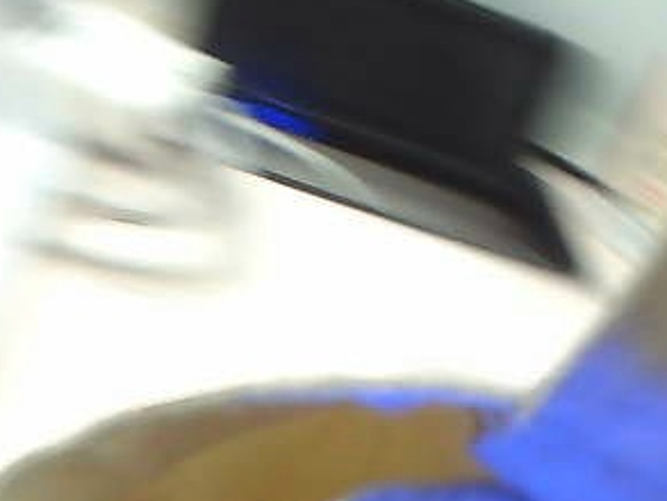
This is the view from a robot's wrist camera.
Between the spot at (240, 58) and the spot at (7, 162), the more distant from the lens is the spot at (240, 58).
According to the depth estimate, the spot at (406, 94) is 608 millimeters from the camera.
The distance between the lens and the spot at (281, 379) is 404 millimeters.
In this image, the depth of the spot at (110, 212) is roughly 446 millimeters.
